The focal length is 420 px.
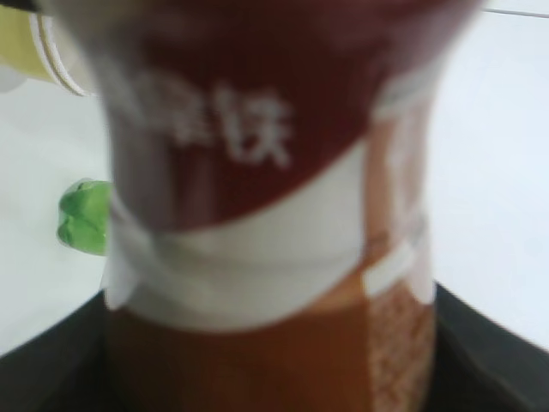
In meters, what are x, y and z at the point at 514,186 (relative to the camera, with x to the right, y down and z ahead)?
(0.274, -0.004, 0.489)

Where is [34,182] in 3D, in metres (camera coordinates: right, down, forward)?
(-0.184, -0.006, 0.323)

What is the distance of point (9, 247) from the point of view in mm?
310

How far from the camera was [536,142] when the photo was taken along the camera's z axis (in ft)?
1.608

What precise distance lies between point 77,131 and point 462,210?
406 mm

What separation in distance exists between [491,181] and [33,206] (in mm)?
463

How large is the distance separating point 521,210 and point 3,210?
0.514 meters

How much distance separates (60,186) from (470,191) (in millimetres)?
421

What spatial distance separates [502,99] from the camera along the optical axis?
0.486 metres

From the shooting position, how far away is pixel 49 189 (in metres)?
0.337

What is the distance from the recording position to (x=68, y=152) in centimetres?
35.1

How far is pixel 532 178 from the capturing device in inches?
19.34

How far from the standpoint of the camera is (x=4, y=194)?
29.9cm

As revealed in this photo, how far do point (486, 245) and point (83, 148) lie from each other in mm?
439

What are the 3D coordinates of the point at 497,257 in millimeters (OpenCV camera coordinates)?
(256, 78, 490)

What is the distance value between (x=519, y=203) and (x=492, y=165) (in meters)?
0.055

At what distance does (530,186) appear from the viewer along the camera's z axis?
0.491 metres

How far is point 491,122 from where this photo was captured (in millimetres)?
487
